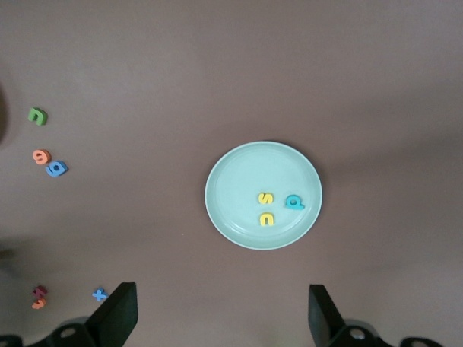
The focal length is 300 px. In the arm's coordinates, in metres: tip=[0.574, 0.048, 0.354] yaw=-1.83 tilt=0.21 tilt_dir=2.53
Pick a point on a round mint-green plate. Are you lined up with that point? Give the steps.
Round mint-green plate: at (255, 167)
Where the gripper would land: (251, 155)
Error right in the picture ≈ 0.007 m
Error up in the picture ≈ -0.023 m
Picture right, in the arm's axes = (cos(yaw), sin(yaw)) = (cos(-1.83), sin(-1.83)) = (-0.256, -0.967)
Picture up, in the arm's axes = (-sin(yaw), cos(yaw)) = (0.967, -0.256)
Move = error right · picture right + error up · picture up = 0.007 · (-0.256, -0.967) + (-0.023) · (0.967, -0.256) = (-0.024, -0.001) m
Target = tip + move = (0.574, 0.048) + (-0.024, -0.001) = (0.550, 0.047) m
Distance to move = √((-0.024)² + (-0.001)²) = 0.024 m
Lined up (within 0.02 m)? 0.024 ≥ 0.02, so no
